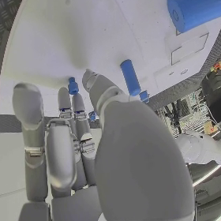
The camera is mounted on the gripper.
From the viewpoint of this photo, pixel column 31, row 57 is 0.089 m away.
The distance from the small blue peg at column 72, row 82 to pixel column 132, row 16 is 0.097 m.
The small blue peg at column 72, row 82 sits 0.134 m from the camera.
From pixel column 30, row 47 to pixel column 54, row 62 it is 0.034 m.
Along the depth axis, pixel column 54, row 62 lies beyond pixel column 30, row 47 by 0.032 m.
